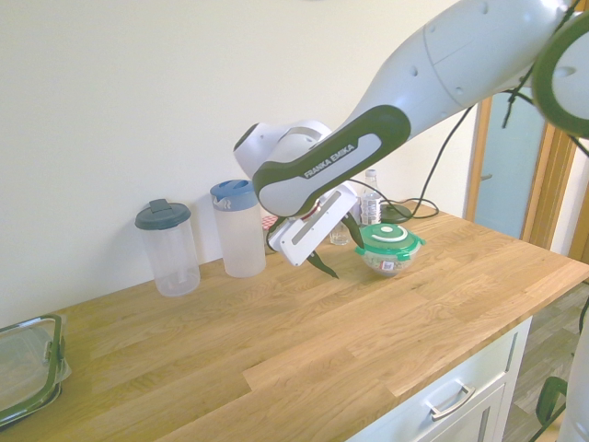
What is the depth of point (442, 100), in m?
0.416
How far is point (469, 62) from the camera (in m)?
0.376
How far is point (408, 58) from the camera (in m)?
0.417
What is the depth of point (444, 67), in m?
0.389
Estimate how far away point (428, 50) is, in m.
0.396
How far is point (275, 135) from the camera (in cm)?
60.6
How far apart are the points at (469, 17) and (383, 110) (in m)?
0.121
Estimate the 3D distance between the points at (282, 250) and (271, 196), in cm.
19.1
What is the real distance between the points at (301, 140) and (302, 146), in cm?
1.5
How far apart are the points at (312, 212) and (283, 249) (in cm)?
9.0
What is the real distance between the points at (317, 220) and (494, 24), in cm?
44.2
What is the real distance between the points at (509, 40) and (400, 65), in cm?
11.0
